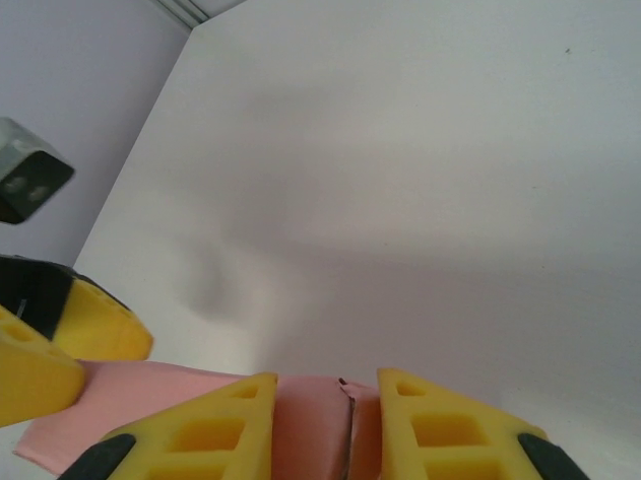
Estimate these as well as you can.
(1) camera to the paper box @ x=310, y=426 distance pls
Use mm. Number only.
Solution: 77
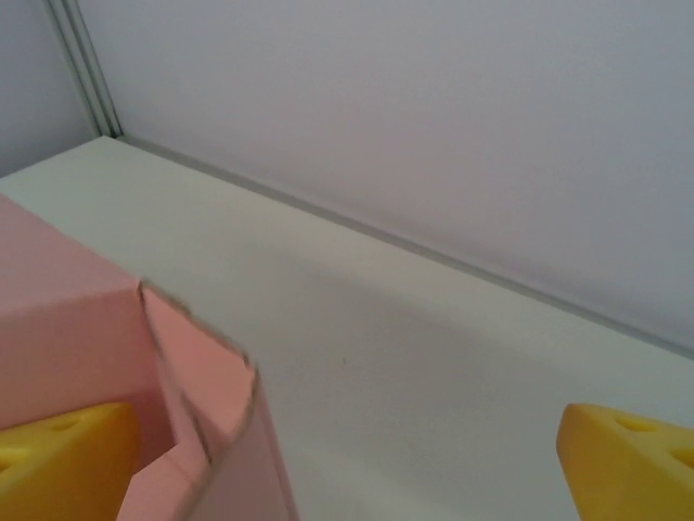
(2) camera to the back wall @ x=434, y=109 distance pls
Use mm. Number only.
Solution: 426
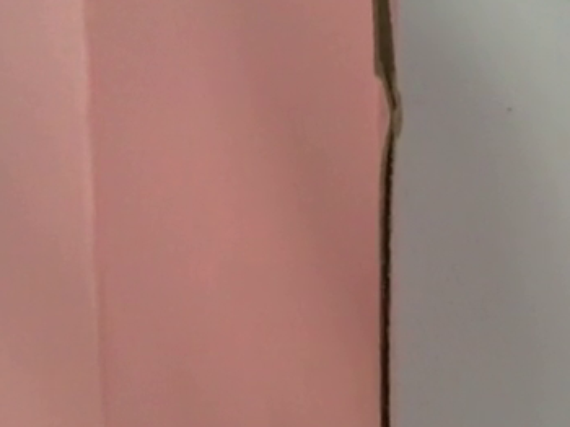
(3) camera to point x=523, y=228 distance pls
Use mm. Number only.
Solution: 292
